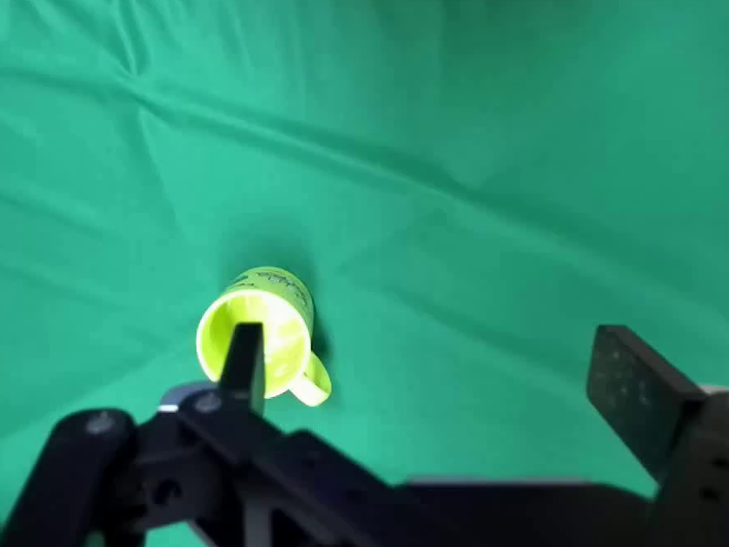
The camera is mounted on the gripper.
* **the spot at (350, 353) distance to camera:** 0.552 metres
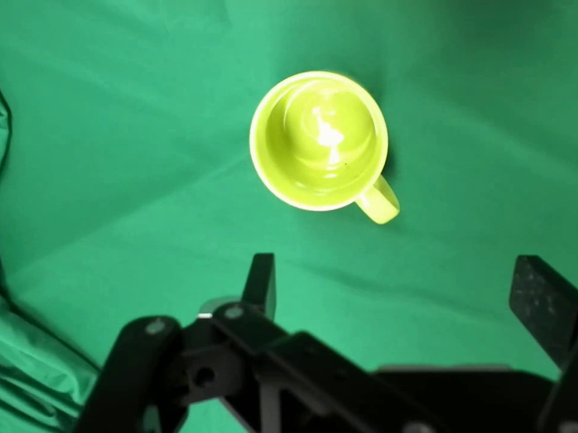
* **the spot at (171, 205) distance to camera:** 0.404 metres
